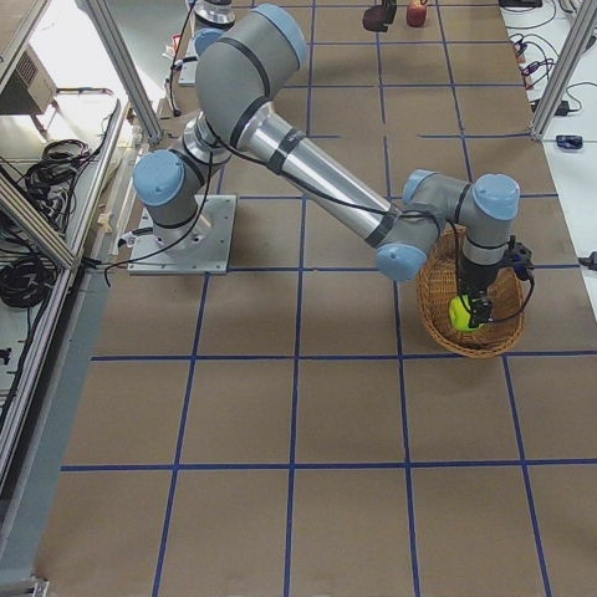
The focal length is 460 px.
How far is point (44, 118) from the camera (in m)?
2.38
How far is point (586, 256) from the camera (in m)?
1.28
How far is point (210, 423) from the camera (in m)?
0.99
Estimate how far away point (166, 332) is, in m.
1.09
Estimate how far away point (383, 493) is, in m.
0.92
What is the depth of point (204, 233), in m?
1.19
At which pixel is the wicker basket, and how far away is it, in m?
(439, 280), 1.144 m
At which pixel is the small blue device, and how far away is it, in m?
(564, 141), 1.498 m
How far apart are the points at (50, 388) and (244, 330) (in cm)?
126.4
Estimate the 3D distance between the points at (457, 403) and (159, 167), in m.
0.85
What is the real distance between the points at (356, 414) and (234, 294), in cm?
42.7
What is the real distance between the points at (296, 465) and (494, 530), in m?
0.41
